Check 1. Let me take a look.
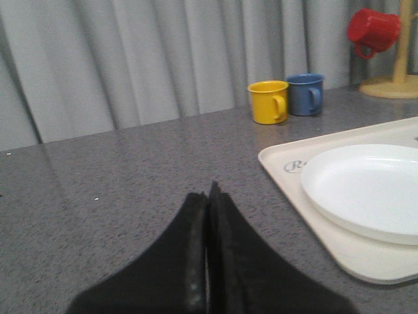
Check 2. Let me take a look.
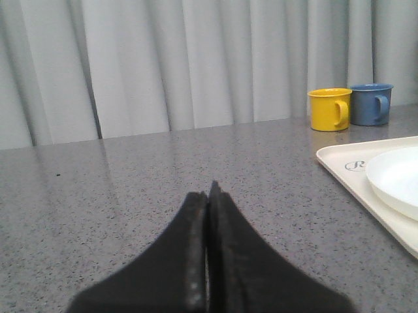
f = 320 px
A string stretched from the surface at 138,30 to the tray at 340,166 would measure 0.474 m.
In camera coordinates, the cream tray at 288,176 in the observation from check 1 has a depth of 0.433 m.
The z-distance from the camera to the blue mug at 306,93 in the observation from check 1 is 0.618 m.
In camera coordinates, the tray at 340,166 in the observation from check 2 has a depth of 0.426 m.
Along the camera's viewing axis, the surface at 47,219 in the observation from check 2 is 0.378 m out.
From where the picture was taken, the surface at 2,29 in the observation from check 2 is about 0.657 m away.
